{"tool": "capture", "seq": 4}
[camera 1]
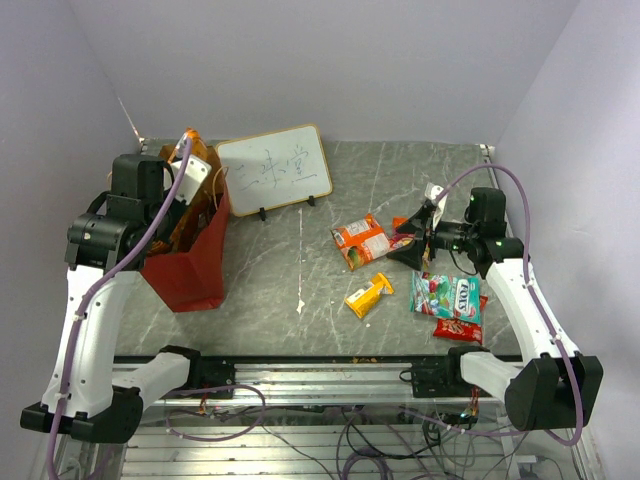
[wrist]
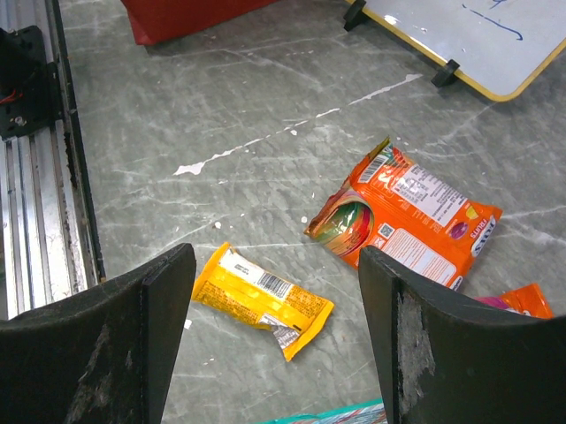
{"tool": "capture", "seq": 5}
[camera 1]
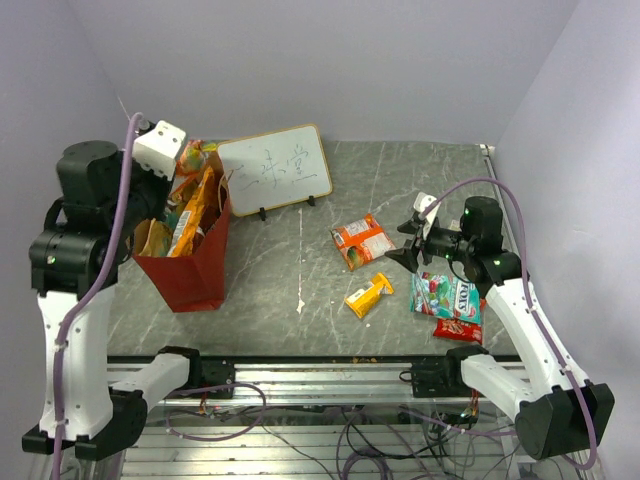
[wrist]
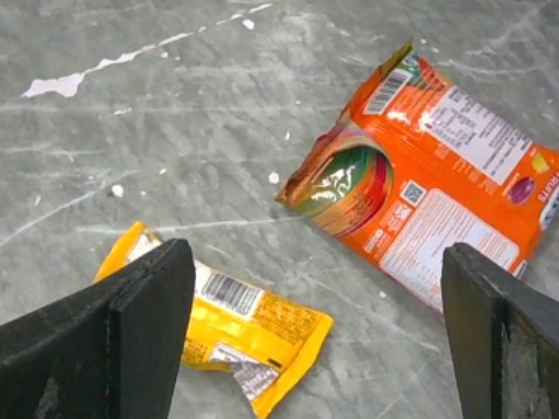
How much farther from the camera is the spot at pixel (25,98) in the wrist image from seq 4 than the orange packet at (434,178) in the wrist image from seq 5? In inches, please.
5 inches
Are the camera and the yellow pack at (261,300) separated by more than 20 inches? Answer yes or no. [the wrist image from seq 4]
no
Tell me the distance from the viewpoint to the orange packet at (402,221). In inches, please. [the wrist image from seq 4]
approx. 13 inches
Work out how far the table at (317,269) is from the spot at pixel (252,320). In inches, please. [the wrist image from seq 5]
approx. 2 inches
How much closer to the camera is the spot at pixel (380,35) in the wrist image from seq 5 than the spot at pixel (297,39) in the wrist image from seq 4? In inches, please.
3 inches
